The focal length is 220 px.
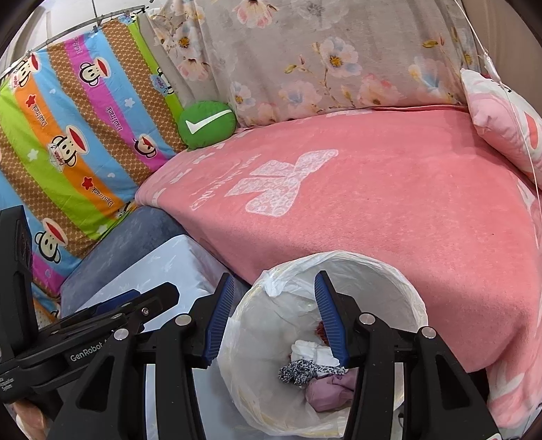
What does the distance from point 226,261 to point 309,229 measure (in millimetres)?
334

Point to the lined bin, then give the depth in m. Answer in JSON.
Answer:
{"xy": [405, 288], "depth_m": 0.208}

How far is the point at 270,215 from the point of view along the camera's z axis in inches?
15.84

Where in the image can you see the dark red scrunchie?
(320, 329)

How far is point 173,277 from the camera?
1.414ft

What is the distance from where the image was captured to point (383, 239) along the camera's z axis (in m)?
0.27

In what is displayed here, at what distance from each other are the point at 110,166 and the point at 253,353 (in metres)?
1.09

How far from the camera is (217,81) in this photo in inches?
39.41

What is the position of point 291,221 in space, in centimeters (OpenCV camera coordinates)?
(3.6, 0.3, 36.9)

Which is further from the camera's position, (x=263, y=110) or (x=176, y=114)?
(x=176, y=114)

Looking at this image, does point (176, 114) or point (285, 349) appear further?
point (176, 114)

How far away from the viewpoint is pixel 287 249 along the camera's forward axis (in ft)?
1.19

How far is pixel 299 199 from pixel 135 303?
34.6 cm

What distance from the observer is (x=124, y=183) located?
3.118 feet

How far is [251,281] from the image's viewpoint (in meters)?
0.55

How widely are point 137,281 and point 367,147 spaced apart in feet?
2.22

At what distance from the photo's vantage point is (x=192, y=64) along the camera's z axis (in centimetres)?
91.8

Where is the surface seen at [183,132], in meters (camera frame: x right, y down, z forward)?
(-0.525, -0.526, 1.148)

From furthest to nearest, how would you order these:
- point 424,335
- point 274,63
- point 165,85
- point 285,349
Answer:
point 165,85 > point 274,63 > point 285,349 > point 424,335
